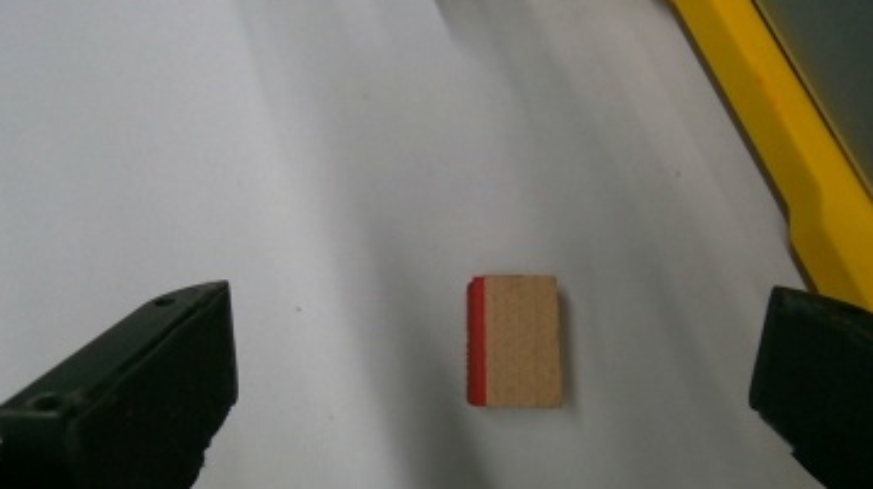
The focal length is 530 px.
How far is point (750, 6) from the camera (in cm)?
15.7
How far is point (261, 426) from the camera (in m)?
0.152
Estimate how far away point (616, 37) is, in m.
0.183
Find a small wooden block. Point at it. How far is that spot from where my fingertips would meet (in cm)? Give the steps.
Where the fingertips would meet: pixel (481, 288), depth ≈ 11.2 cm
Small wooden block: pixel (514, 300), depth ≈ 14.5 cm
Forward = object depth − fingertip depth = 14.5 − 11.2 = 3.3 cm
Right of the fingertips ≈ 1.2 cm
Down from the fingertips ≈ 0.5 cm
Straight-line distance = √(forward² + right² + down²) = √(3.3² + 1.2² + 0.5²) = 3.5 cm
